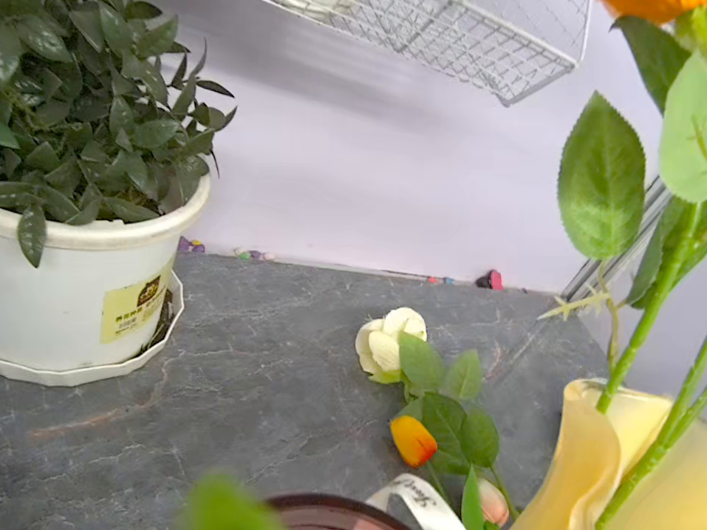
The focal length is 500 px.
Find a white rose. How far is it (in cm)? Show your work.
Location: (378, 346)
Endpoints: (367, 373), (409, 308)
Apparent size = sqrt((409 - 367)**2 + (373 - 308)**2) = 77 px
Physical size ~ 7.4 cm
Distance = focal length * physical size / apparent size = 500 * 7.4 / 77 = 48.1 cm
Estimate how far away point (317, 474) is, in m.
0.398
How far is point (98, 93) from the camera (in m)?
0.270
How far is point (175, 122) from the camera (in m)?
0.284
